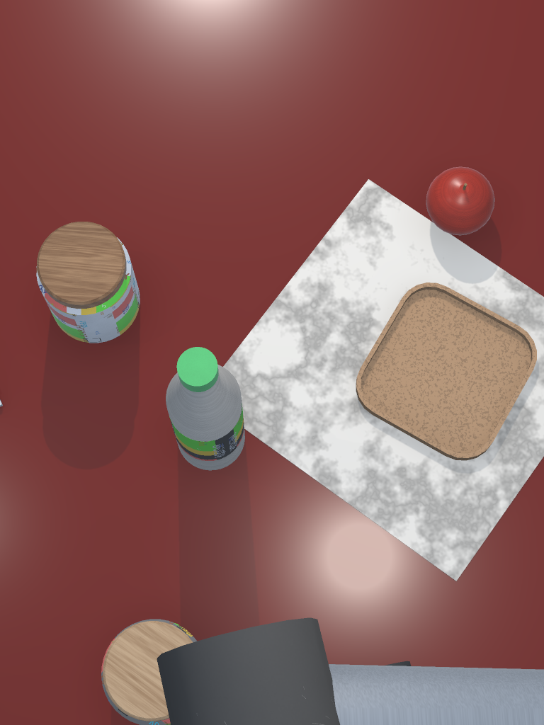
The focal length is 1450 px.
quick check: the bottle seen at <205, 410> or the spot at pixel <399, 420> closer to cam? Return JSON.
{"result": "bottle seen at <205, 410>"}
For this image, determine the depth of the jar seen at <140, 670>. In m, please. A rough figure will do. Return JSON.
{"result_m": 1.1}
Work out how far the spot at pixel <350, 481> is from the camera's viewpoint. In m, please. A rough figure will do. Return JSON.
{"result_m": 1.3}
what is distance of the tray seen at <446, 371> to the camera
In m, please. A rough figure will do. Return JSON.
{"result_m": 1.3}
Does the camera see the spot at pixel <460, 278> at a greater distance than the spot at pixel <177, 643>? Return JSON.
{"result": true}
please estimate depth for the spot at pixel <404, 364>
In m, please. A rough figure will do. Return JSON.
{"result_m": 1.3}
Judging from the image, how far is the jar seen at <140, 670> from the tray seen at <446, 371> in m? A rough figure will do. Return JSON.
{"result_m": 0.4}
At what distance from the camera does the spot at pixel <412, 29> appear in m? A rough figure will do. Return JSON.
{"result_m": 1.4}
